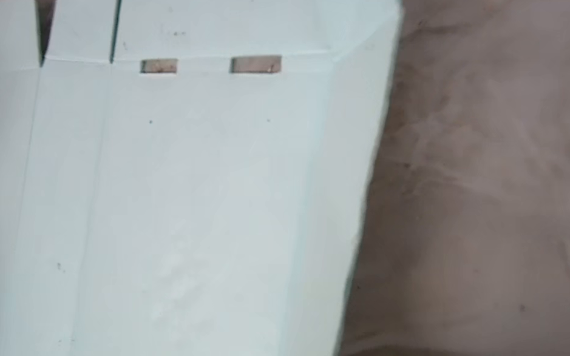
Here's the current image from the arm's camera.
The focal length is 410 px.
Is the surface at [232, 54] more distant from the camera than 70 mm?
[a] No
[b] Yes
b
Measure the surface at [525, 325] to the surface at [545, 78], straight line.
[a] 24 mm
[b] 50 mm
b
What's the camera's distance to the surface at [545, 78]?
[a] 132 mm
[b] 89 mm
b
In this picture, how far from the camera is the surface at [535, 222]?
[a] 152 mm
[b] 271 mm
[c] 85 mm
c
The surface at [19, 47] vs the surface at [525, 325]: how much deeper into the scene is the first?
[a] 36 mm
[b] 129 mm
[c] 19 mm
[d] 68 mm
b
